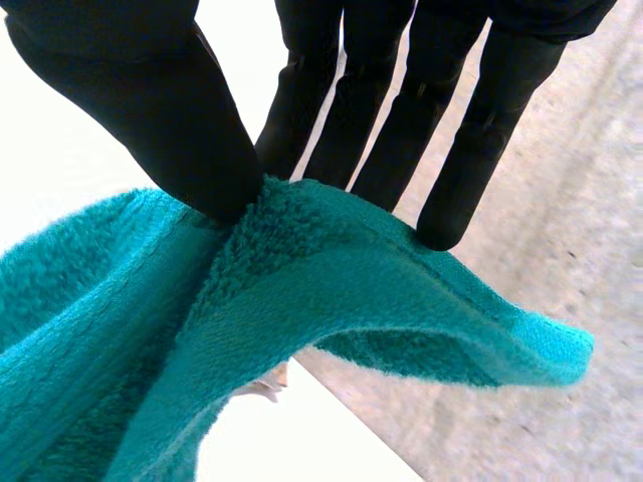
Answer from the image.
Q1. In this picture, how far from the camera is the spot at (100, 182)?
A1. The distance from the camera to the spot at (100, 182) is 28.0 inches.

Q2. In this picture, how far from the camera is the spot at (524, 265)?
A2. The distance from the camera to the spot at (524, 265) is 24.4 inches.

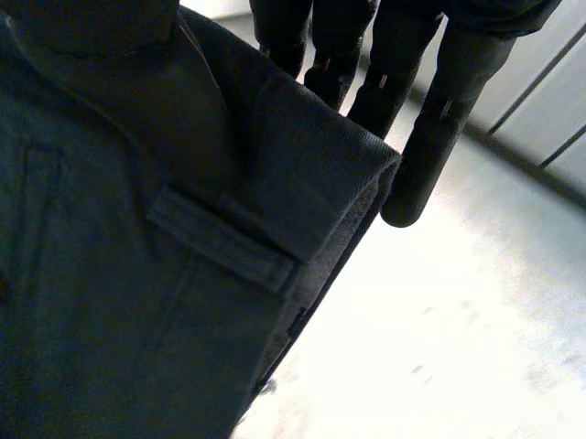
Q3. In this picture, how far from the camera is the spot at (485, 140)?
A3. The distance from the camera to the spot at (485, 140) is 49.6 inches.

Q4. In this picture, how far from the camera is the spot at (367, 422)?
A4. The distance from the camera to the spot at (367, 422) is 21.2 inches.

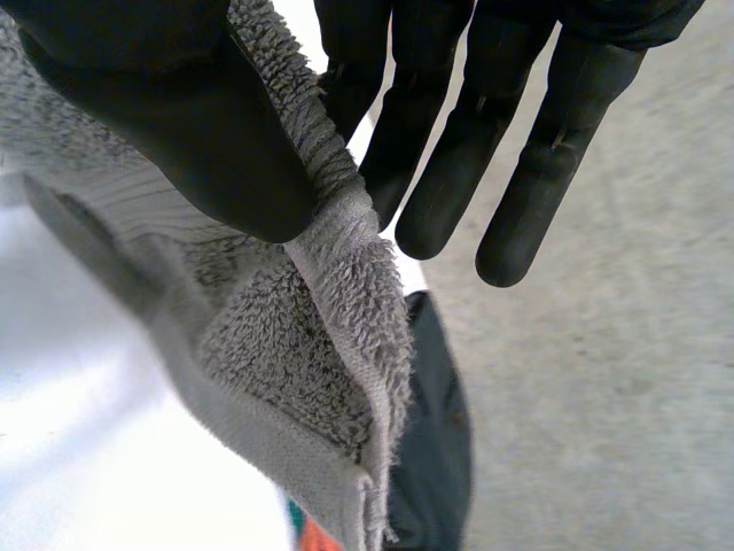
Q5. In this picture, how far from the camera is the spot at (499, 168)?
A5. The distance from the camera to the spot at (499, 168) is 26.0 inches.

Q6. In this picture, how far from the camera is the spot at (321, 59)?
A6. The distance from the camera to the spot at (321, 59) is 25.3 inches.

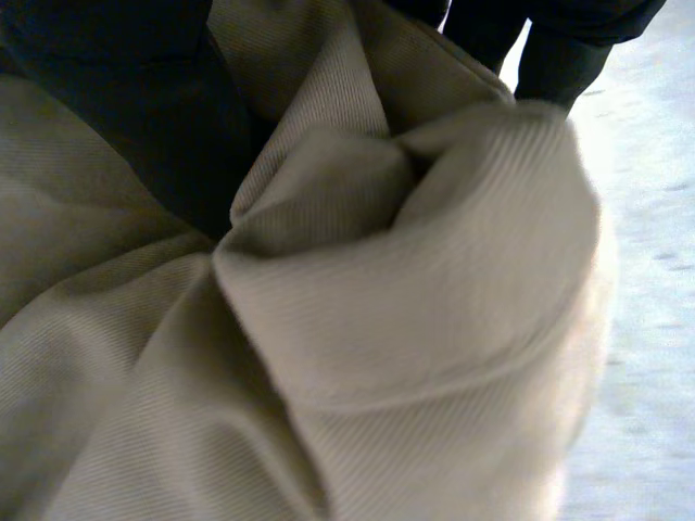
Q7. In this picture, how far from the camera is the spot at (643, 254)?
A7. The distance from the camera to the spot at (643, 254) is 23.1 inches.

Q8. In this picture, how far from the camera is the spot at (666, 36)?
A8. The distance from the camera to the spot at (666, 36) is 31.6 inches.

